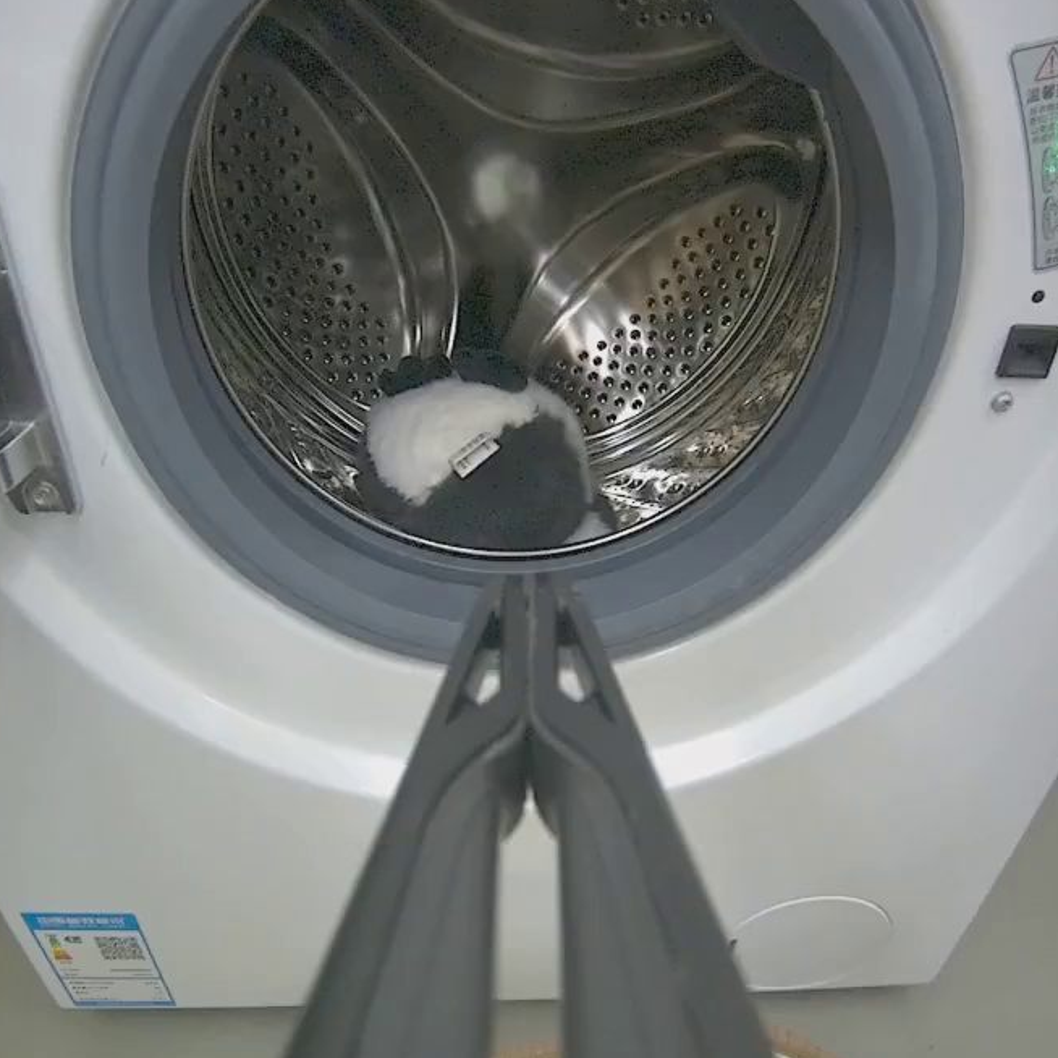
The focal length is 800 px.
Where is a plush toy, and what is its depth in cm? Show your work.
Position in the image: (476, 478)
Edge pixels: (363, 449), (584, 449)
Apparent size = 584 - 363 = 221 px
Real size ≈ 13.2 cm
Distance from the camera = focal length * real size / apparent size = 800 * 13.2 / 221 = 47.8 cm
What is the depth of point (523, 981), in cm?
52.7
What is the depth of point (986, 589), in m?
0.37
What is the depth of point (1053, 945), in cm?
62.1
